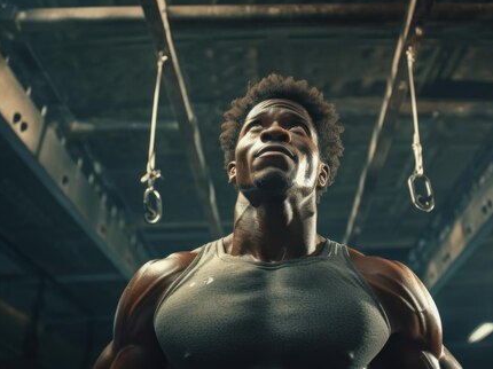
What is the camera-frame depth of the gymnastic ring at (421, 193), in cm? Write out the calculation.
Opposite edges: (416, 173), (425, 212)
Physical span across the view ≈ 18.6 cm
Span in the image = √((425 - 416)² + (212 - 173)²) = 40 px
Focal length ≈ 520 px
Distance from the camera = focal length × physical span / span in the image = 520 × 18.6 / 40 = 241.8 cm
